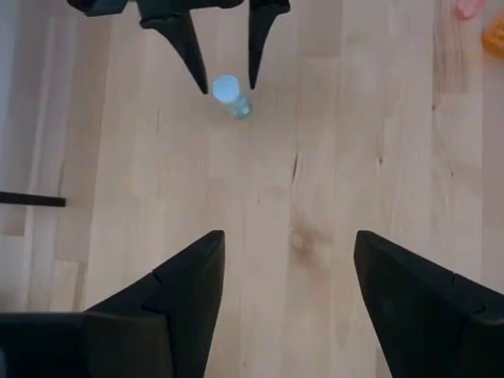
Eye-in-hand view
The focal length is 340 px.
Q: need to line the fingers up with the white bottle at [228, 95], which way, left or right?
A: left
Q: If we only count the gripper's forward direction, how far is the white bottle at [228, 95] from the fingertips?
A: 23.8 cm
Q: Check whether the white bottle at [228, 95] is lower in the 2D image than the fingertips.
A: no
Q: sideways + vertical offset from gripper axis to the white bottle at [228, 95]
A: left by 4.0 cm; up by 3.2 cm
